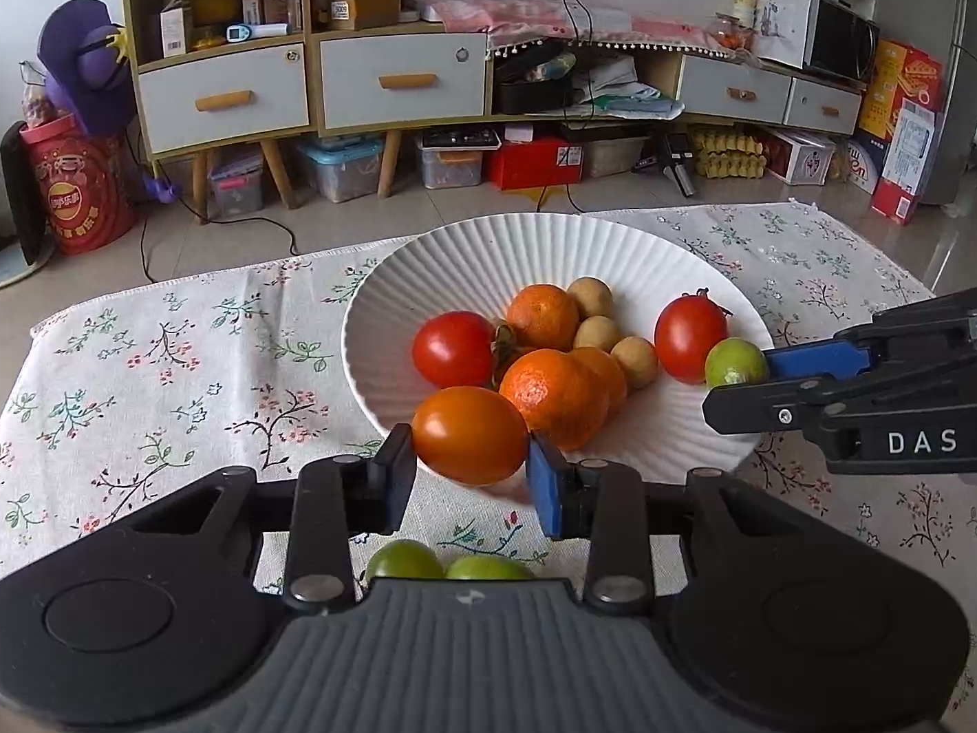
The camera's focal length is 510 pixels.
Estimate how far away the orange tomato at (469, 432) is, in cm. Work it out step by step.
Actual size ≈ 3.1 cm
Edge pixels: (469, 386), (469, 486)
Apparent size = 486 - 386 = 100 px
Depth = focal length * actual size / apparent size = 510 * 3.1 / 100 = 15.8 cm
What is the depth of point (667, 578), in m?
0.177
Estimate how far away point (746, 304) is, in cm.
24.8
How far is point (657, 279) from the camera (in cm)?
28.8
